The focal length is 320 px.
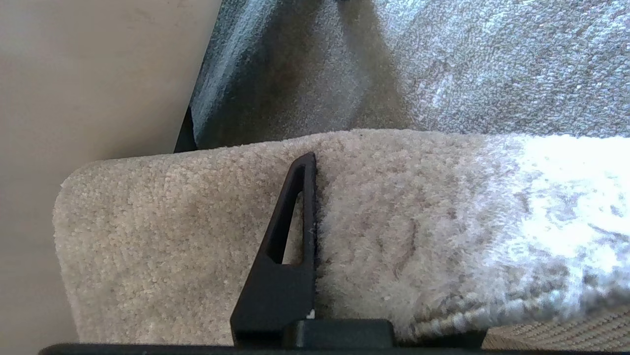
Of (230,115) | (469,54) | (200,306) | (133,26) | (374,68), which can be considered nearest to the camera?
(200,306)

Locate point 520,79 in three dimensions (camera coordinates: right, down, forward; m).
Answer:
(0.147, -0.071, 0.225)

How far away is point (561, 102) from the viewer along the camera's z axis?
20.6 centimetres

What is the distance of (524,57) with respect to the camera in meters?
0.224

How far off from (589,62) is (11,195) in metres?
0.418

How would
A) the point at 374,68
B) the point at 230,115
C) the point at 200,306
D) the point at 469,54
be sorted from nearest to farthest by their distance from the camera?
the point at 200,306 → the point at 469,54 → the point at 374,68 → the point at 230,115

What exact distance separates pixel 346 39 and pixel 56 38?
27.6 centimetres

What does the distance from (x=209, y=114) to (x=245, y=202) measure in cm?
58.8

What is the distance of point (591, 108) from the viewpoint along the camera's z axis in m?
0.195

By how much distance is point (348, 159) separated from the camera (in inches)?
4.96

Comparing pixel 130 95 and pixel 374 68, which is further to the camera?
pixel 374 68

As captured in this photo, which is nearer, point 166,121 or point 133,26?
point 133,26

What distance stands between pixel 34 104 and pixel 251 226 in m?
0.179

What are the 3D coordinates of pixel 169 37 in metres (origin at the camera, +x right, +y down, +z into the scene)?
(-0.101, -0.096, 0.215)

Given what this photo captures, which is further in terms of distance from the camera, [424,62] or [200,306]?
[424,62]

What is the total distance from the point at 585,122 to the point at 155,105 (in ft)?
1.005

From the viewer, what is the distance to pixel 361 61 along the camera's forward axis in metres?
0.348

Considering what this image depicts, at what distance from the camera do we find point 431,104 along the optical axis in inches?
10.95

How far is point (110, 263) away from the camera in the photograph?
0.512ft

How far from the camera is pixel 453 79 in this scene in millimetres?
264

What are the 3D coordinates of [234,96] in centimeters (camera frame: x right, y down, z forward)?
(-15.0, -14.9, 57.9)

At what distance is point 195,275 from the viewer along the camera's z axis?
5.53 inches

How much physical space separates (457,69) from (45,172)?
1.115 feet
